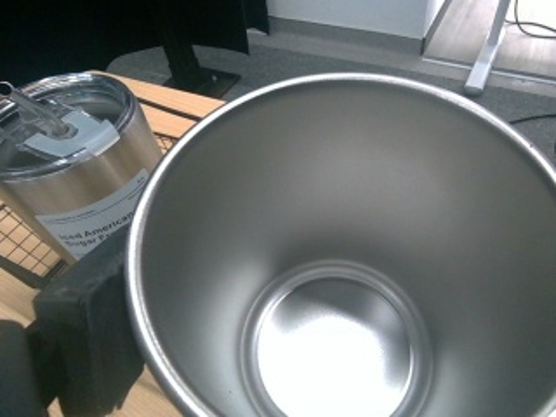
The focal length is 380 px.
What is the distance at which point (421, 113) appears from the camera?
8.2cm

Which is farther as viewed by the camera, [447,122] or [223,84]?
[223,84]

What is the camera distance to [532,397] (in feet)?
0.197

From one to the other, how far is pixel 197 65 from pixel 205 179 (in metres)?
1.621

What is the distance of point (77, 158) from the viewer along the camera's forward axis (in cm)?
18.9

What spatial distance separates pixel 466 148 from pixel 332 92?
0.032m

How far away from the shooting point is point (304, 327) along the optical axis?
10.6 centimetres

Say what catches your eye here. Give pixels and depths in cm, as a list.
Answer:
- lidded tumbler (61, 171): 18.9 cm
- basket (9, 242): 38.8 cm
- empty tumbler (362, 261): 11.0 cm

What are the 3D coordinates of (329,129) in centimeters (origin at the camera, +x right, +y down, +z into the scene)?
(1.2, -1.9, 8.9)

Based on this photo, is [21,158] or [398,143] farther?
[21,158]

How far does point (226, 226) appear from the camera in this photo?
92 mm

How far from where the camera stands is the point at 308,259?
0.366ft

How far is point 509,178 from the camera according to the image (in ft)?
0.244

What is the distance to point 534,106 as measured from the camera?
1325mm

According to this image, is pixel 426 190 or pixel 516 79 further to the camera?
pixel 516 79

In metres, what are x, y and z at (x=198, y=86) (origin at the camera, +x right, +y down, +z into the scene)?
(-0.332, -0.522, 1.642)

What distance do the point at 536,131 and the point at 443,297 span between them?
1.471 metres

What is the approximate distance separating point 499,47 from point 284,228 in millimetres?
1911
